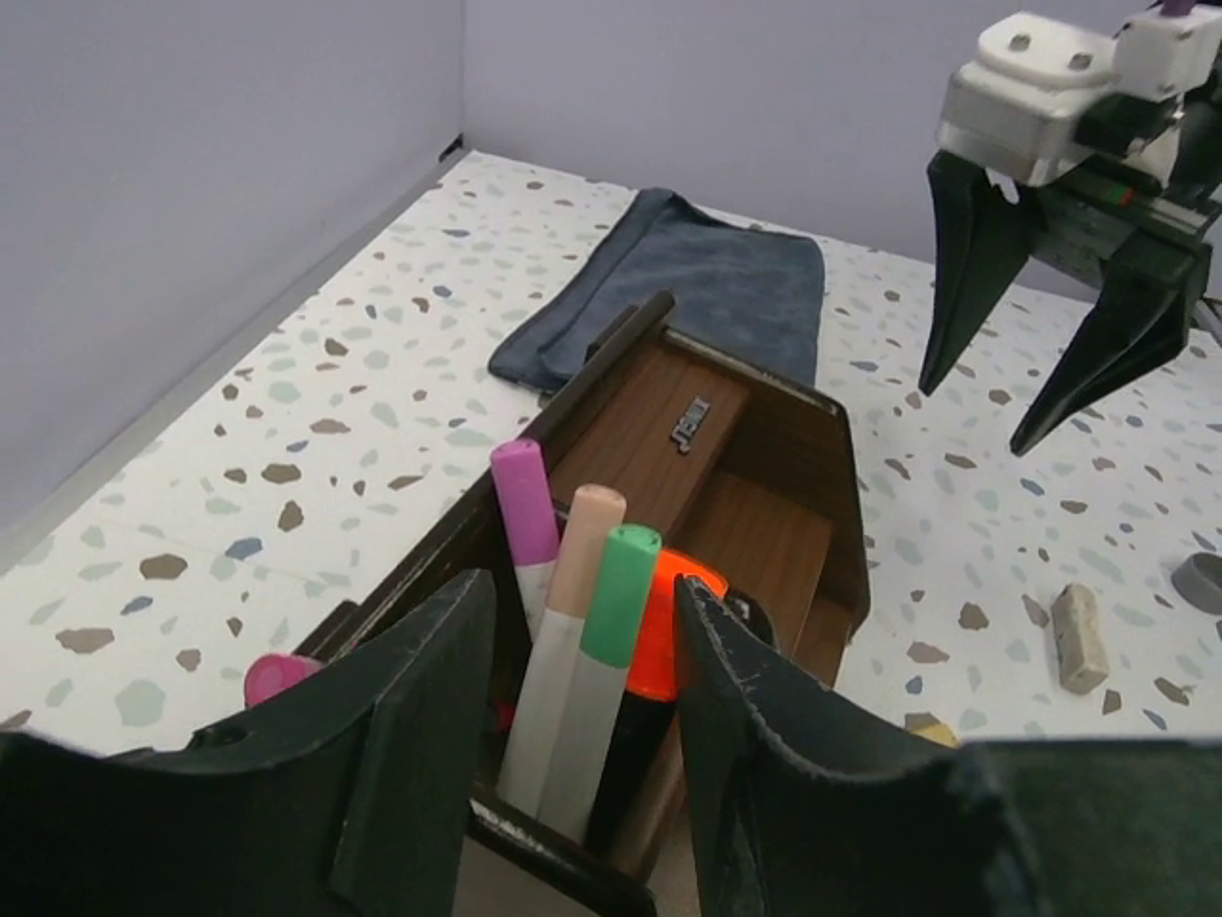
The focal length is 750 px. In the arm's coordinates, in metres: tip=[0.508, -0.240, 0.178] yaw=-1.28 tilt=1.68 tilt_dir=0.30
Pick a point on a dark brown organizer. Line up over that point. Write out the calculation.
Dark brown organizer: pixel (697, 415)
Where the gripper would land: (572, 668)
Error right in the picture ≈ 0.038 m
Error up in the picture ≈ 0.099 m
Picture right, in the arm's axes = (cos(yaw), sin(yaw)) = (cos(-1.28), sin(-1.28)) = (0.287, -0.958)
Picture up, in the arm's axes = (-sin(yaw), cos(yaw)) = (0.958, 0.287)
Move = error right × picture right + error up × picture up = 0.038 × (0.287, -0.958) + 0.099 × (0.958, 0.287) = (0.106, -0.008) m
New position = tip + move = (0.508, -0.240) + (0.106, -0.008) = (0.614, -0.248) m
Distance to move = √(0.106² + (-0.008)²) = 0.106 m
Lined up before moving (within 0.02 m)? 0.106 ≥ 0.02, so no
